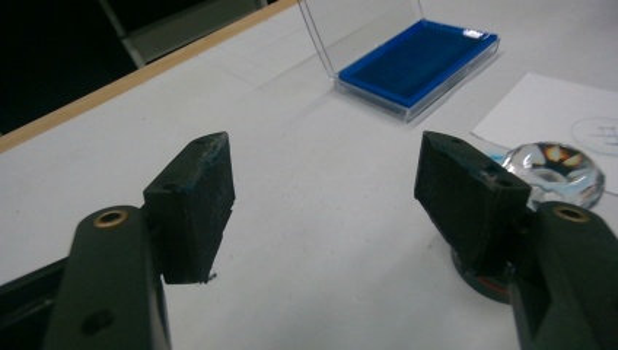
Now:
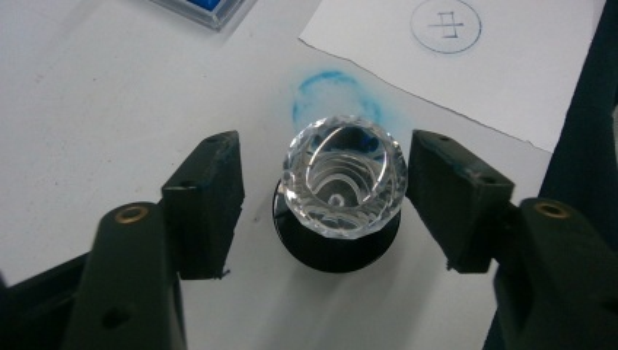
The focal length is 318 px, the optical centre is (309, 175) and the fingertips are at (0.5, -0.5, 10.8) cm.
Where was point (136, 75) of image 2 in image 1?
[346, 141]
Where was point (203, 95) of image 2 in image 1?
[392, 158]
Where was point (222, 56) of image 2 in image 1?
[409, 137]
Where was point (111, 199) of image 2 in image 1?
[318, 211]
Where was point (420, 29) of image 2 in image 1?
[581, 137]
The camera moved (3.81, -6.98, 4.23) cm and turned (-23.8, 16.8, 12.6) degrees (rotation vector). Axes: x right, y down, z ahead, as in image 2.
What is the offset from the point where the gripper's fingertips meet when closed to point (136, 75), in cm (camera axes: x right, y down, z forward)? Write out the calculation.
Match in image 1: (346, 141)
Lens distortion: small
Corrected for the turn = (346, 141) rotated by (23.8, -16.8, -12.6) degrees = (223, -7)
Disparity in x = 223 - 136 = 87 px
Pixels from centre = 223 - 309 = -86 px
Depth = (focal length · move right - pixels from centre · move ahead) / disparity = (318 · 3.81 - (-86) · 4.23) / 87 = (1211.58 - (-363.78)) / 87 = 1575.36 / 87 = 18.1 cm
Right of the camera = (x - centre x) · depth / focal length = (136 - 309) · 18.1 / 318 = -9.8 cm
Down from the camera = (y - centre y) · depth / focal length = (75 - 175) · 18.1 / 318 = -5.7 cm
From the fingertips = (right, down, depth) - fingertips = (-9.8, -5.7, 18.1) - (0.5, -0.5, 10.8) = (-10.3, -5.2, 7.3) cm
Between the fingers? no
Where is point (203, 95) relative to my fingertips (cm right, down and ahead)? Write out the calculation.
Match in image 1: (392, 158)
Lens distortion: small
Corrected for the turn = (392, 158) rotated by (23.8, -16.8, -12.6) degrees = (279, 7)
Disparity in y = 7 - 95 = -88 px
Pixels from centre = 7 - 175 = -168 px
Depth = (focal length · move down - pixels from centre · move ahead) / disparity = (318 · (-6.98) - (-168) · 4.23) / (-88) = (-2219.64 - (-710.64)) / (-88) = -1509 / (-88) = 17.1 cm
Right of the camera = (x - centre x) · depth / focal length = (203 - 309) · 17.1 / 318 = -5.7 cm
Down from the camera = (y - centre y) · depth / focal length = (95 - 175) · 17.1 / 318 = -4.3 cm
From the fingertips = (right, down, depth) - fingertips = (-5.7, -4.3, 17.1) - (0.5, -0.5, 10.8) = (-6.2, -3.8, 6.3) cm
Between the fingers? no
